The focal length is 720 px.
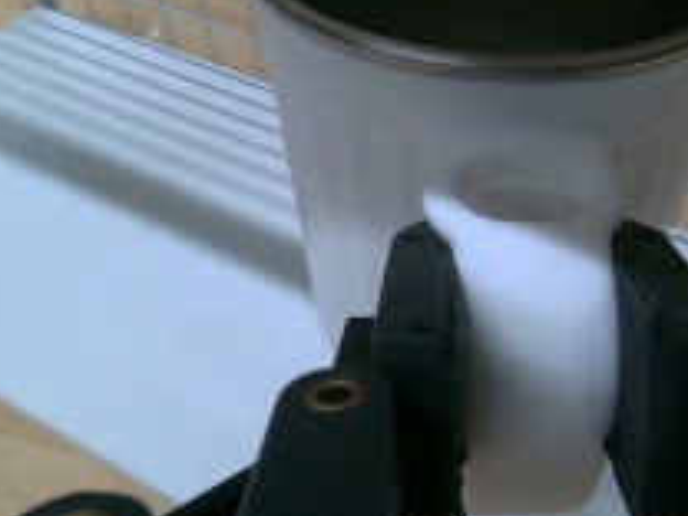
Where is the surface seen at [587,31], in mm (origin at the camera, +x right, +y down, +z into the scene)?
(57, -53, 161)

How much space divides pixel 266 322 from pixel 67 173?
0.104 metres

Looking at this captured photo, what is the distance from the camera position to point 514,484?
0.084 meters

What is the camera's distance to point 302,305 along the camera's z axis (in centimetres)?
22.7

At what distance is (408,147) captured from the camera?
0.088m

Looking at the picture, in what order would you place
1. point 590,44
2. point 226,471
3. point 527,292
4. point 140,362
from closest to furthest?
point 527,292 < point 590,44 < point 226,471 < point 140,362

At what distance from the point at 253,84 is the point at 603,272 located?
0.805 ft

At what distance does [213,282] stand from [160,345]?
2.6 centimetres

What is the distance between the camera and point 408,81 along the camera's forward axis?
0.082 meters

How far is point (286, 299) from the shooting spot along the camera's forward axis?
0.753ft

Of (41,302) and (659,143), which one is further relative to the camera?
(41,302)

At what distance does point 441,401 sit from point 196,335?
6.40 inches

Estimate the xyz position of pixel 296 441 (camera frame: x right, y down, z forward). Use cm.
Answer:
(-0.4, 1.5, 6.3)

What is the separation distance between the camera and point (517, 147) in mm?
84

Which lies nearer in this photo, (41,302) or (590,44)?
(590,44)

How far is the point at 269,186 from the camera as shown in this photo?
26.3cm

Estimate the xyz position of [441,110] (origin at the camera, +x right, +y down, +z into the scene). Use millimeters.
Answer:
(12, -17, 83)

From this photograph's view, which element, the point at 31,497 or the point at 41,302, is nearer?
the point at 31,497

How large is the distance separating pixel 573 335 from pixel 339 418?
0.029m

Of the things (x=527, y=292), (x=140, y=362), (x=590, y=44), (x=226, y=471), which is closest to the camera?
(x=527, y=292)

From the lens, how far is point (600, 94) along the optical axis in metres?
0.079

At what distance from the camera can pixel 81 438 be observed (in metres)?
0.207

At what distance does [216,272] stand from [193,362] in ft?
0.108
